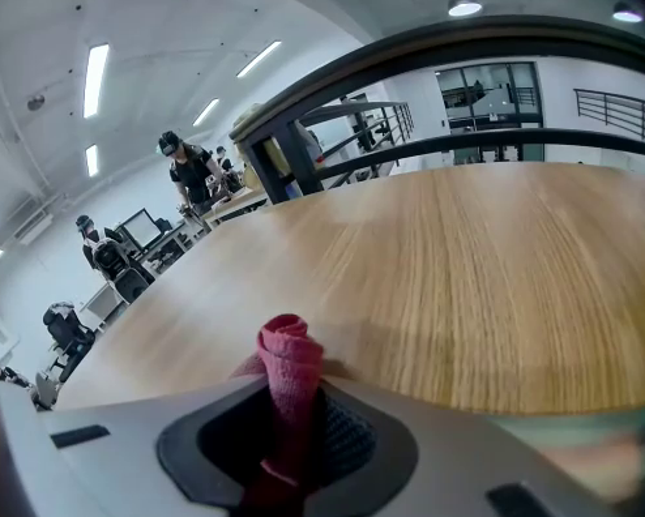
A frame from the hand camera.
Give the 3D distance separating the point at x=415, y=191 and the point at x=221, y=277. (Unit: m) The distance is about 0.329 metres.
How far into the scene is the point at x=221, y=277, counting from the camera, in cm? Maybe 28.9 centimetres.
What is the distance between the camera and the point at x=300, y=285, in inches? It's roughly 7.8 inches from the lens.
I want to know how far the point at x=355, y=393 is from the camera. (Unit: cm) That's 7.8 centimetres.
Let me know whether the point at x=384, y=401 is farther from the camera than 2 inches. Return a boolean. True
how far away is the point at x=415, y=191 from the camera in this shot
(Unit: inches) 11.1 inches or so.
